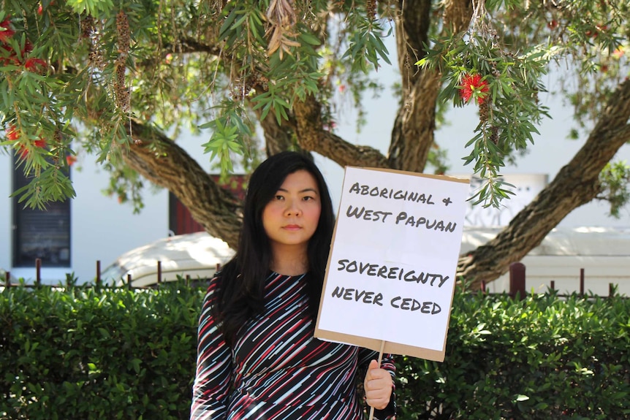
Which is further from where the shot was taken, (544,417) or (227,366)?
(544,417)

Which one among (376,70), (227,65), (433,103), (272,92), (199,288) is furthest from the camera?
(433,103)

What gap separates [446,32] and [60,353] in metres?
2.57

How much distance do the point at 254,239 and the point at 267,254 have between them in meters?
0.07

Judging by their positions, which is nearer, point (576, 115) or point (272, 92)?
point (272, 92)

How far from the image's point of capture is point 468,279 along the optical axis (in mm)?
4938

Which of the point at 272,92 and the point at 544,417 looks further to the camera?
the point at 544,417

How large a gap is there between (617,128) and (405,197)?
10.4ft

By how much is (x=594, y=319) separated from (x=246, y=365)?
1.79 metres

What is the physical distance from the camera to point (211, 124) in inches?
58.9

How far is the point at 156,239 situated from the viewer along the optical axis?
43.1ft

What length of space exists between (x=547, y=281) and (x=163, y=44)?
160 inches

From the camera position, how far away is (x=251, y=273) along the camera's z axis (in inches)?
91.4

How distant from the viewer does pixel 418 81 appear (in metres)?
4.39

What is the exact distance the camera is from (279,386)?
221 cm

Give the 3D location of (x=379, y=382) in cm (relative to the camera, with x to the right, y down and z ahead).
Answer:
(22, 57, 222)

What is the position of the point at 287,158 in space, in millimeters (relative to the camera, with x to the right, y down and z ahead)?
(-96, -181, 2326)

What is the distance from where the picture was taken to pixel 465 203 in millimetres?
2197

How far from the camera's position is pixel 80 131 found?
741 centimetres

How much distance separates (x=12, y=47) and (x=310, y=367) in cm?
134

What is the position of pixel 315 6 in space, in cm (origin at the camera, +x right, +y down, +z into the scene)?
(0, -67, 221)

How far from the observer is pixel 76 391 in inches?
128

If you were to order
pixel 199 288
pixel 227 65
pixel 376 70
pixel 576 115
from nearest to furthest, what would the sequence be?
pixel 376 70, pixel 227 65, pixel 199 288, pixel 576 115
